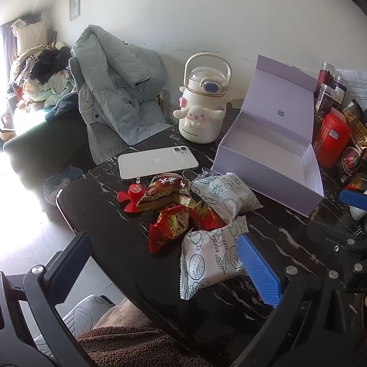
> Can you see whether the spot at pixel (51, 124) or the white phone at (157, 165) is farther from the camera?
spot at pixel (51, 124)
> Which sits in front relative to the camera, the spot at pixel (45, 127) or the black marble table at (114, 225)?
black marble table at (114, 225)
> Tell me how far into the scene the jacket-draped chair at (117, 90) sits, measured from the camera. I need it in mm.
680
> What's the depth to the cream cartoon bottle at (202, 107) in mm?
309
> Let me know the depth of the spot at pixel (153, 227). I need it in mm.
183
